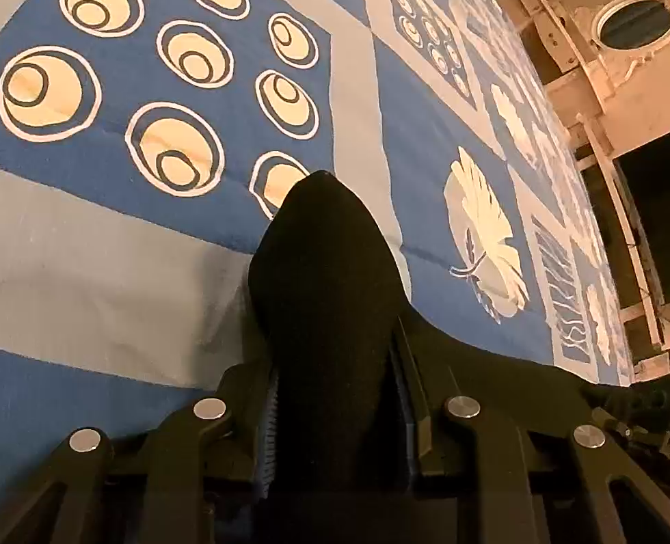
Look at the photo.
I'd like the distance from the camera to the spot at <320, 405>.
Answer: Maybe 9.2 cm.
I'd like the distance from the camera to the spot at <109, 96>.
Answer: Maybe 11.1 cm.
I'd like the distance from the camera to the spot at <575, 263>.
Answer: Maybe 56.0 cm.
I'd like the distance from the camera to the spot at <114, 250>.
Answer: Maybe 10.2 cm.
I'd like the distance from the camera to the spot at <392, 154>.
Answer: Maybe 23.2 cm.
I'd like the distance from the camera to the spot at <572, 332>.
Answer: Maybe 43.1 cm.
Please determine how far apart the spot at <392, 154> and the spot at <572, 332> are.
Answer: About 34.5 cm.
